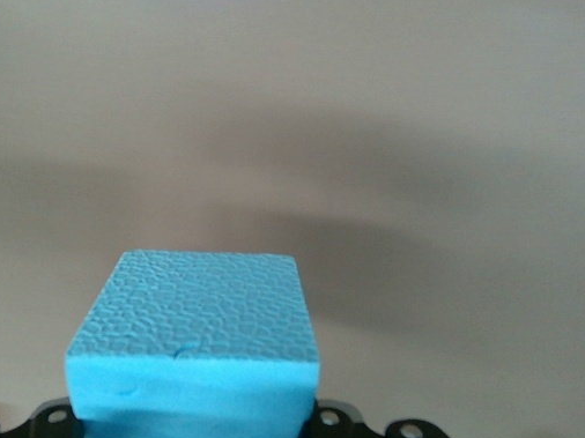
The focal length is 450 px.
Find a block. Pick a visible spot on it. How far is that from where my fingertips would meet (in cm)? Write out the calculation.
Where the fingertips would meet: at (208, 376), depth ≈ 16.4 cm
Block: at (192, 362), depth ≈ 9.8 cm
Forward = object depth − fingertip depth = 9.8 − 16.4 = -6.6 cm
Right of the fingertips ≈ 0.1 cm
Down from the fingertips ≈ -2.7 cm
Total distance = √(forward² + right² + down²) = √((-6.6)² + 0.1² + (-2.7)²) = 7.1 cm
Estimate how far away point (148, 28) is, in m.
0.258
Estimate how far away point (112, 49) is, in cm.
26.4
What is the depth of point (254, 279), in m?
0.134
